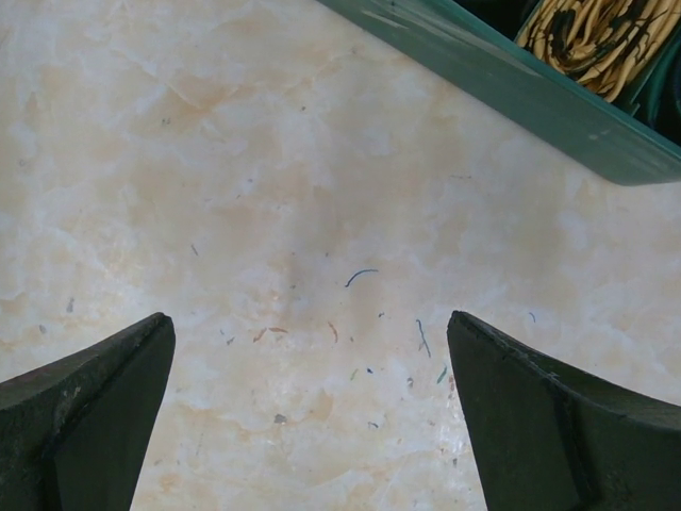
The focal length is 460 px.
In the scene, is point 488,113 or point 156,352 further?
point 488,113

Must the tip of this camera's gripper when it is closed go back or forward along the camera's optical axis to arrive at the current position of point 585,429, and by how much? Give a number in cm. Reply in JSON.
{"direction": "back", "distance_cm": 7.3}

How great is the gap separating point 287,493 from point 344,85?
0.26m

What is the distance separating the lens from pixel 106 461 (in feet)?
0.33

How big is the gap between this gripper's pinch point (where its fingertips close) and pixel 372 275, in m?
0.14

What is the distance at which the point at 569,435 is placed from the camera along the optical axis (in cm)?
8.0

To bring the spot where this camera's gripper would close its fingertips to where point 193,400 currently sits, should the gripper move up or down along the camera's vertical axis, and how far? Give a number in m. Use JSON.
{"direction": "down", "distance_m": 0.071}

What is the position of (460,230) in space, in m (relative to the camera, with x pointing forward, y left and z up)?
(0.281, -0.072, 0.015)

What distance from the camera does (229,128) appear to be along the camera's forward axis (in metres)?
0.28

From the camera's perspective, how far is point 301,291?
0.936ft

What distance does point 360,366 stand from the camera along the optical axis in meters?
0.28

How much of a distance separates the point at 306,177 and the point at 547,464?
223mm

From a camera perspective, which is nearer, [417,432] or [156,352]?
[156,352]

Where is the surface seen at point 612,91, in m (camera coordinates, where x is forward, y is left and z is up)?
(0.214, -0.124, 0.075)

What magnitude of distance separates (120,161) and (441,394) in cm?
24.9

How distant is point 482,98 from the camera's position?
0.893 feet

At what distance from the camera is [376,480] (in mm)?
286

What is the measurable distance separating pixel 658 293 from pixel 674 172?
0.310 ft

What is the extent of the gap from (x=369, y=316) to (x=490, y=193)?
0.10m

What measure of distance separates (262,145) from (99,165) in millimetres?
107

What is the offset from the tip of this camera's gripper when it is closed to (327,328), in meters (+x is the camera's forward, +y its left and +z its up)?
(0.137, -0.001, -0.024)

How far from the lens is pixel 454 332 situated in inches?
5.71

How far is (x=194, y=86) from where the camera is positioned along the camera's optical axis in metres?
0.28

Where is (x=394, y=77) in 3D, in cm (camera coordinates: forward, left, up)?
(28.1, -3.2, 10.8)

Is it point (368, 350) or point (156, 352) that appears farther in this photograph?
point (368, 350)
